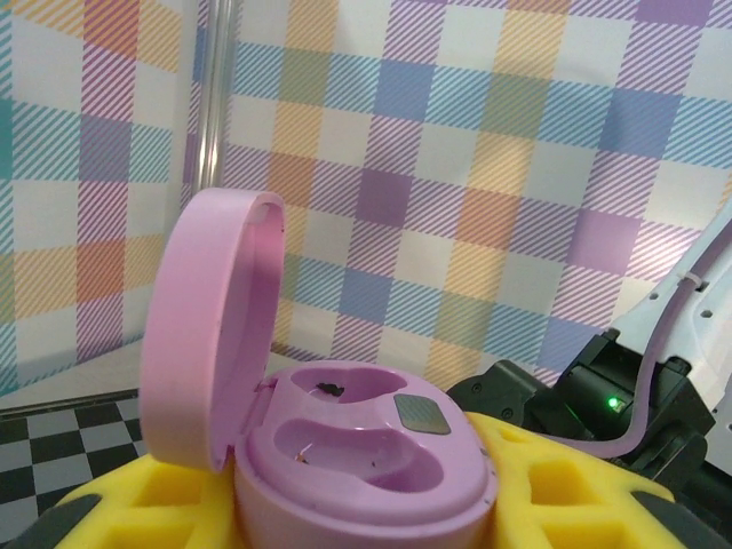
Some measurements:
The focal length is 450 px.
**Question:** Depth estimate for the open case @ (366, 445), please.
A: 3.4 cm B: 1.7 cm C: 7.2 cm
**Answer:** C: 7.2 cm

**Question:** distance from camera to pixel (683, 315)?
A: 40.0 cm B: 81.6 cm C: 57.1 cm D: 28.0 cm
**Answer:** D: 28.0 cm

**Question:** Depth to pixel (557, 80), please.
A: 125.2 cm B: 35.2 cm C: 18.7 cm D: 66.4 cm
**Answer:** D: 66.4 cm

**Question:** Depth estimate for pixel (201, 87), please.
A: 78.6 cm B: 124.9 cm
**Answer:** A: 78.6 cm

**Question:** How far is pixel (501, 261) from where the picture was taken?
A: 39.2 cm B: 73.1 cm
**Answer:** B: 73.1 cm

**Question:** What's the distance to pixel (146, 224) from the camera position?
A: 40.0 cm B: 74.6 cm
**Answer:** B: 74.6 cm

